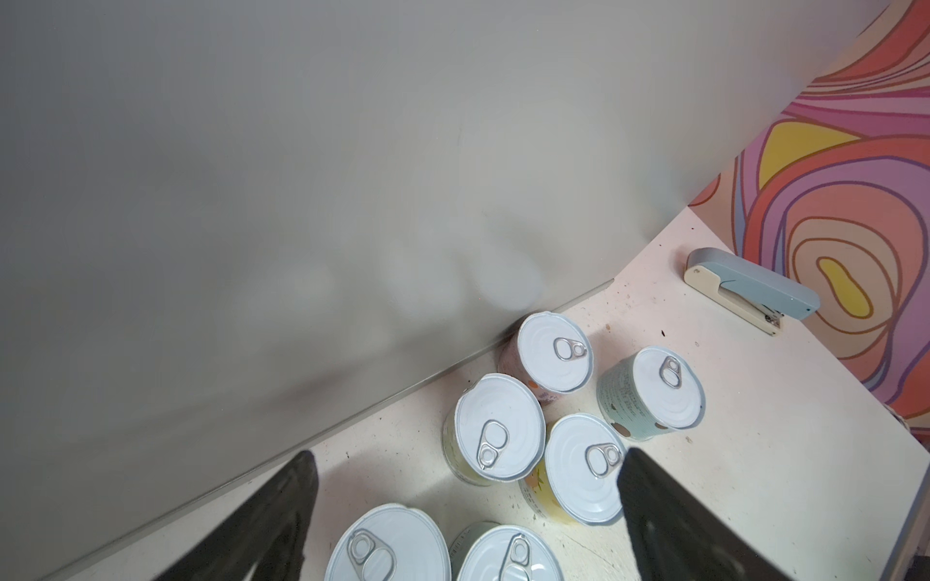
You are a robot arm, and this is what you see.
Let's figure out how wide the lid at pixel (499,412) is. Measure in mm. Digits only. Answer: 72
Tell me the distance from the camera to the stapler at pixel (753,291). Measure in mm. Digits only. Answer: 433
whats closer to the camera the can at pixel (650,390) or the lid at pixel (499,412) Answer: lid
